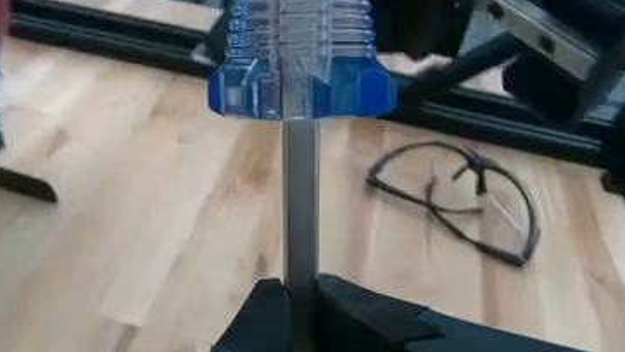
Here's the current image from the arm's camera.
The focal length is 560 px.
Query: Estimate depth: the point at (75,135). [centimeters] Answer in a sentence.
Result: In camera coordinates, the point at (75,135) has a depth of 49.4 centimetres.
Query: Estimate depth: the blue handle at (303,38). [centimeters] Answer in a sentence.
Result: In camera coordinates, the blue handle at (303,38) has a depth of 9.7 centimetres.
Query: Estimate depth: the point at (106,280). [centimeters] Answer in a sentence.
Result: In camera coordinates, the point at (106,280) has a depth of 37.1 centimetres.
